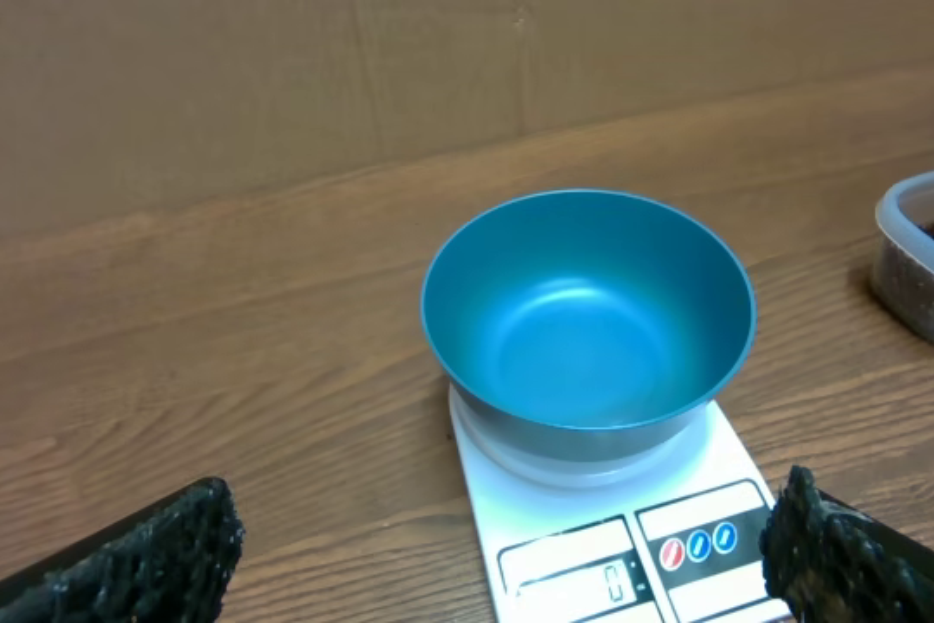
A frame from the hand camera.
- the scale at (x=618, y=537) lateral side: right
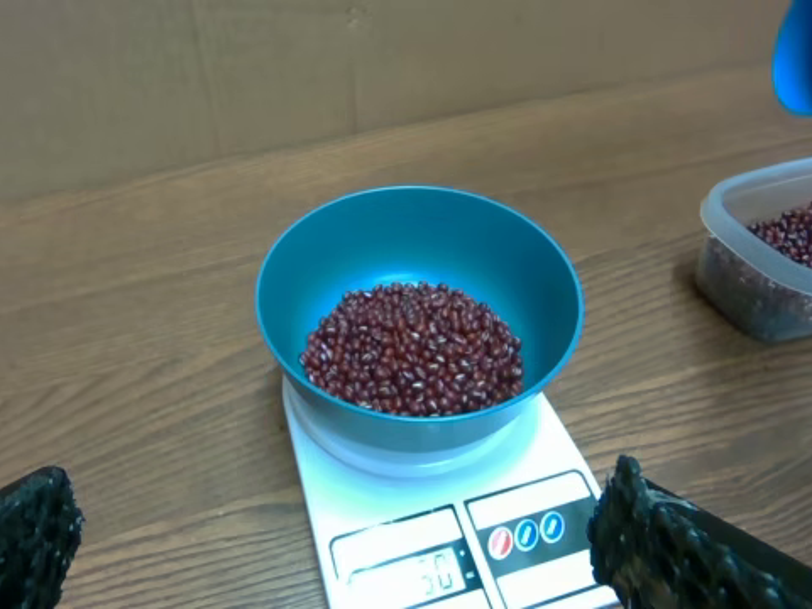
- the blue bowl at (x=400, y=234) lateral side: right
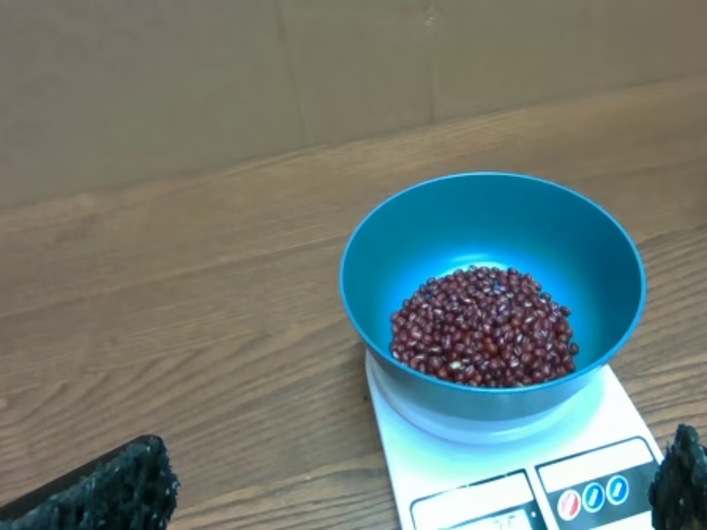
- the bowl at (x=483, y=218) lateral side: right
